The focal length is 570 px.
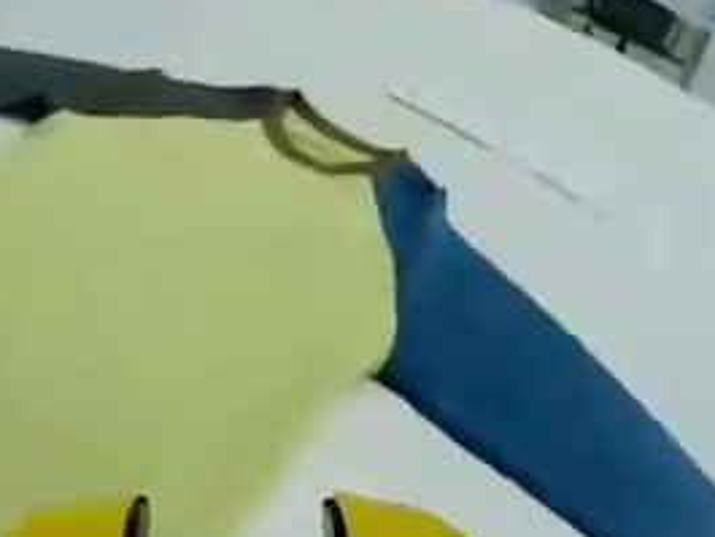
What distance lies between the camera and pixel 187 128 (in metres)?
0.458

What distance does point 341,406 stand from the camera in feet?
1.010

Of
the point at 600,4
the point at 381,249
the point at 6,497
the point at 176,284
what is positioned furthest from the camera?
the point at 600,4

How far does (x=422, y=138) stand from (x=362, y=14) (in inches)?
13.30

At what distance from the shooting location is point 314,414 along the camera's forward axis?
29.0 cm

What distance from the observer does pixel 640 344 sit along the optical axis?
1.301 ft

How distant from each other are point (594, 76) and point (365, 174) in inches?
21.84

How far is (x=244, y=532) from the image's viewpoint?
0.243m

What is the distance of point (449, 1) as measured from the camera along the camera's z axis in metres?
0.917

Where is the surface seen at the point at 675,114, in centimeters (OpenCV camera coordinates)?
(52.0, -23.2, 79.0)

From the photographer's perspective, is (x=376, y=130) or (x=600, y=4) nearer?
(x=376, y=130)

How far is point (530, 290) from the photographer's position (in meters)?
0.410

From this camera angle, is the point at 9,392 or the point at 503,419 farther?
the point at 503,419

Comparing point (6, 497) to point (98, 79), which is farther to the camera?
point (98, 79)

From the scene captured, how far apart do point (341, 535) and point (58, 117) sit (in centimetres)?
45.2

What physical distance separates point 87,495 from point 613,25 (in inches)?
130.06

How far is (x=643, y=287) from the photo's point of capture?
44.8cm

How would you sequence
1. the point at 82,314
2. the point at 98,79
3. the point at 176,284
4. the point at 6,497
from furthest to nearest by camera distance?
the point at 98,79 > the point at 176,284 > the point at 82,314 > the point at 6,497

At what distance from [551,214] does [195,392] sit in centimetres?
34.9

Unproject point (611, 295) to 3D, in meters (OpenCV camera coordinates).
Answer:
(0.205, 0.022, 0.428)

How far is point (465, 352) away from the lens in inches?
13.82

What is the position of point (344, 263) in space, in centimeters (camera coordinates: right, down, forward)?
(-0.9, -0.4, 37.4)

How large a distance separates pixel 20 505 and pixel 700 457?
411 millimetres
